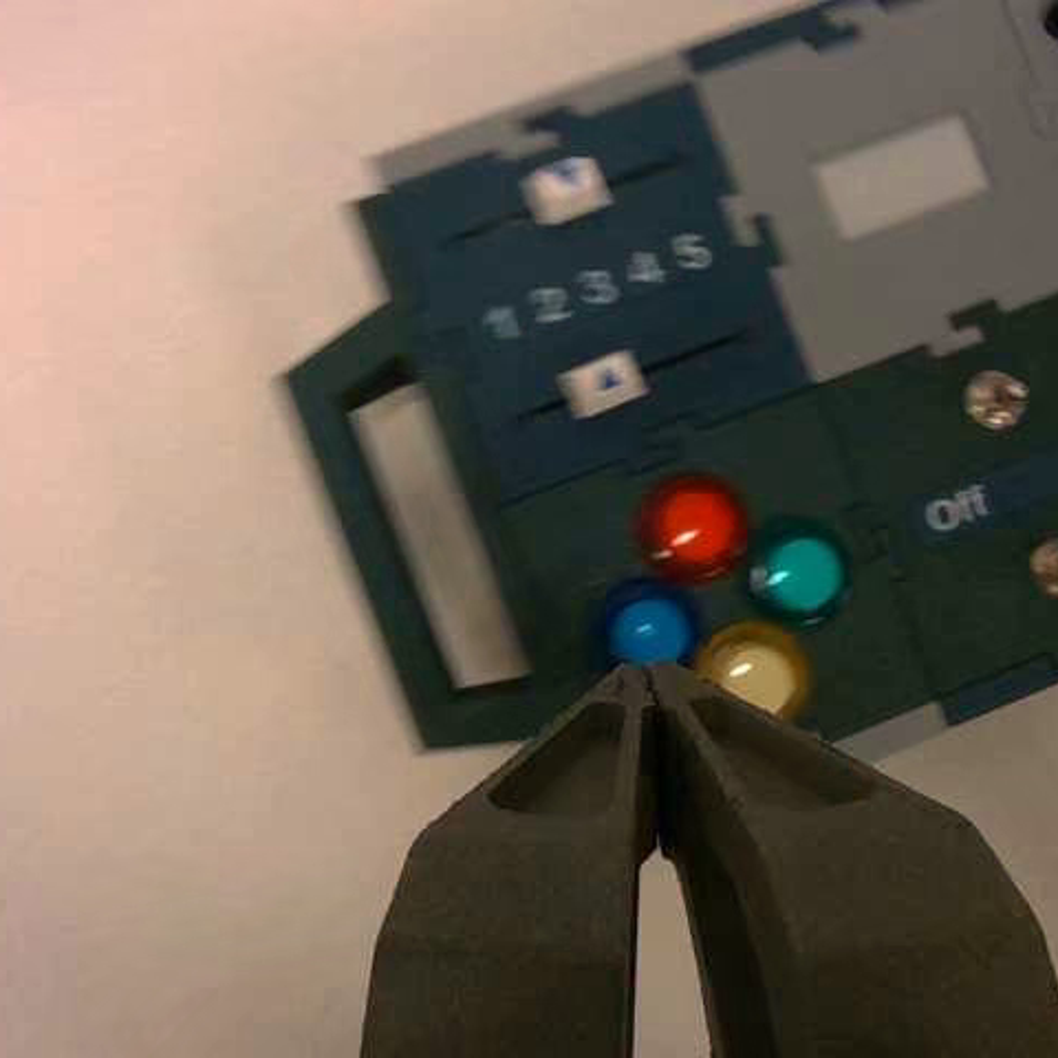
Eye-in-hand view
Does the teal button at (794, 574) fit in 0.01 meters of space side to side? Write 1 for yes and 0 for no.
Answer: 0
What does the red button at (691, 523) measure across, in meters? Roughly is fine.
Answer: Something like 0.03 meters.
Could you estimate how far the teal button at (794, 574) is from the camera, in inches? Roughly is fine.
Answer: Looks like 11 inches.
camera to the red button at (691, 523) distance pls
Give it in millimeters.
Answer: I'd say 269 millimeters.
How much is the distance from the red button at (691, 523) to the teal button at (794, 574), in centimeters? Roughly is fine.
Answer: About 3 centimeters apart.
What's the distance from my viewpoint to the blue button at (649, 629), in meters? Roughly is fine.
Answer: That's 0.27 meters.
